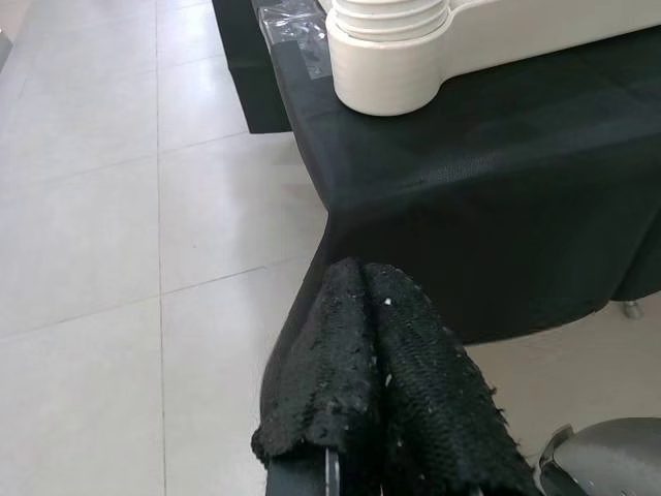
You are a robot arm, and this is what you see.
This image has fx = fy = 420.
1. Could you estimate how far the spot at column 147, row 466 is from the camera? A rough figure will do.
0.81 m
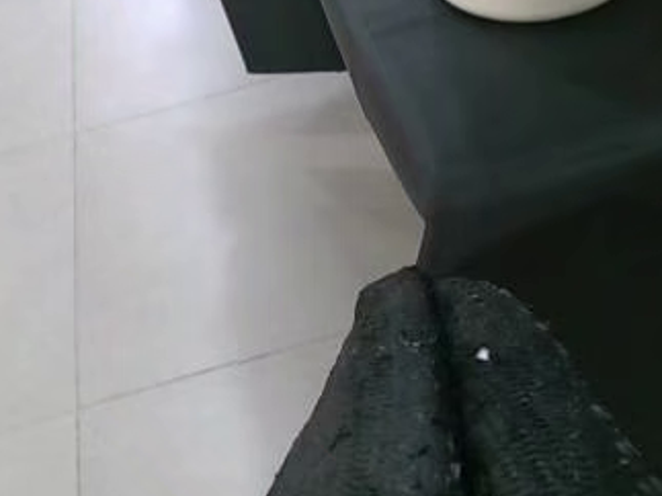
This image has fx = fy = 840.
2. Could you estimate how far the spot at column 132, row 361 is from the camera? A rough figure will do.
1.08 m
